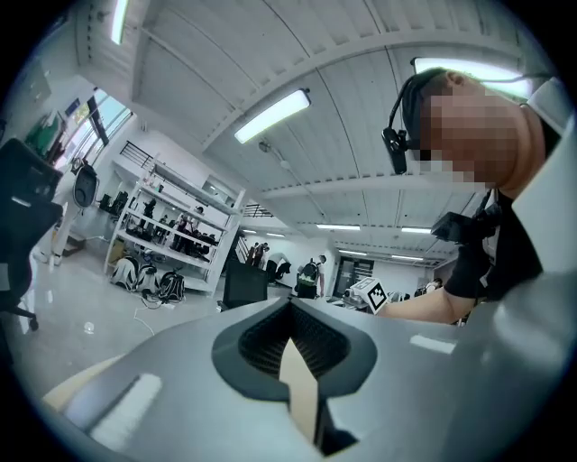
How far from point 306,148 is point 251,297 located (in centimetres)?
222.0

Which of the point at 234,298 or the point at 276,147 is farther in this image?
the point at 276,147

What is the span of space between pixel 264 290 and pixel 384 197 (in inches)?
108.93

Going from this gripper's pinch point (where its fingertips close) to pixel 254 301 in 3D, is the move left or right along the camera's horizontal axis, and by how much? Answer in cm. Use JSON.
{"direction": "left", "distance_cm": 31.5}

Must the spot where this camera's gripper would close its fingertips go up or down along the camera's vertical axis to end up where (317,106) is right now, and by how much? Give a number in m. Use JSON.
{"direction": "up", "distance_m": 1.576}

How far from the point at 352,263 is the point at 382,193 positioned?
3.993 metres

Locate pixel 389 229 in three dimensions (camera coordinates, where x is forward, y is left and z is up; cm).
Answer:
(333.4, -288.6, 4.3)

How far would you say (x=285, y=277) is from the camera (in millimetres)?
5579

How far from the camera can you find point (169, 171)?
5.539 ft

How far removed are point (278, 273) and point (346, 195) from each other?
165.04 inches

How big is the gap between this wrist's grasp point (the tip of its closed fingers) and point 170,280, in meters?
2.357

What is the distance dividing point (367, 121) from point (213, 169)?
10.093ft

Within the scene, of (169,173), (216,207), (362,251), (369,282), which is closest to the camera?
(369,282)

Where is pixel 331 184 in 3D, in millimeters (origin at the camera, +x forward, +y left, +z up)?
(2515, -846, 913)

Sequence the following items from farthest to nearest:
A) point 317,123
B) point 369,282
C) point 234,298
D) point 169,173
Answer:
point 169,173
point 317,123
point 234,298
point 369,282

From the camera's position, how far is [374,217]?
10.617 feet

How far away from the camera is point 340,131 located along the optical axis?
1528 mm

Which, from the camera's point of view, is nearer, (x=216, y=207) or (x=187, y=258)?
(x=187, y=258)

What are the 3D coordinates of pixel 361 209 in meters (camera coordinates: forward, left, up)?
(3.110, -1.831, 0.530)

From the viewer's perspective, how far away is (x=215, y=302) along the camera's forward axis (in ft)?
7.374

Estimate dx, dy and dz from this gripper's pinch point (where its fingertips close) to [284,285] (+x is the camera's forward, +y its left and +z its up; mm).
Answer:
(5358, 157, -2229)

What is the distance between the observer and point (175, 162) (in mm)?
5712

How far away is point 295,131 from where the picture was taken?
1745 millimetres

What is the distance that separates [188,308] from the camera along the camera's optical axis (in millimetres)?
1634

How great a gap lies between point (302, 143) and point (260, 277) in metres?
2.012

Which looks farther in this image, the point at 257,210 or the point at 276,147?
the point at 257,210

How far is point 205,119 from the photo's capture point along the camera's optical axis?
1745 millimetres
